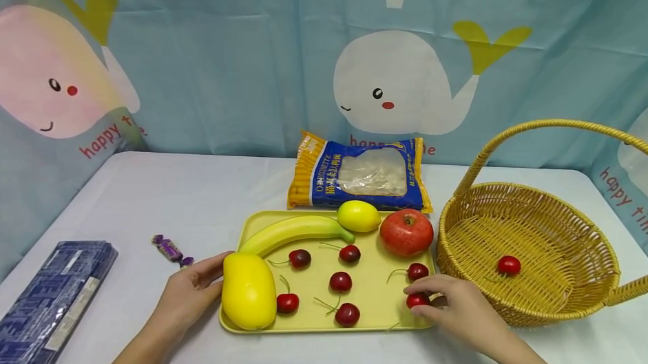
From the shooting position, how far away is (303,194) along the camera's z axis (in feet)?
1.860

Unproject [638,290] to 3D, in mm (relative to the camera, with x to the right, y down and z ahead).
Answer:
(354, 136, 312)

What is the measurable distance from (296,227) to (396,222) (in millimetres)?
156

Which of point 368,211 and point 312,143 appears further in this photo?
point 312,143

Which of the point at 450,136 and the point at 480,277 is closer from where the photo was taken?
the point at 480,277

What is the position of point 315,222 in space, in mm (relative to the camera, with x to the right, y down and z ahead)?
(-13, 72, 513)

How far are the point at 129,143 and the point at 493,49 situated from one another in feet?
2.419

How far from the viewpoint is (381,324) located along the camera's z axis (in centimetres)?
42.3

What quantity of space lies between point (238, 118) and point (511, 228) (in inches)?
22.18

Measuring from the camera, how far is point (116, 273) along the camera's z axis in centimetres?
51.0

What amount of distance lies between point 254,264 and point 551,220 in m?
0.495

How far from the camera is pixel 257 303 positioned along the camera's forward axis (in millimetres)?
408

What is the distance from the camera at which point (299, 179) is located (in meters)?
0.573

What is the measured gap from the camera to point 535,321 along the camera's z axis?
1.196 feet

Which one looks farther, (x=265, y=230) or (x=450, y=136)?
(x=450, y=136)

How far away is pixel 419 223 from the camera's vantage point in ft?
1.543

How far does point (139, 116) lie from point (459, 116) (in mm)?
611

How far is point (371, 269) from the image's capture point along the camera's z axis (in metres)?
0.487

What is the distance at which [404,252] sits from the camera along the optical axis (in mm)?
474

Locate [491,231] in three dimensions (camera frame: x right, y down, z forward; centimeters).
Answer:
(29.5, 9.8, 52.8)

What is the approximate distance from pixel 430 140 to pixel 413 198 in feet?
0.550
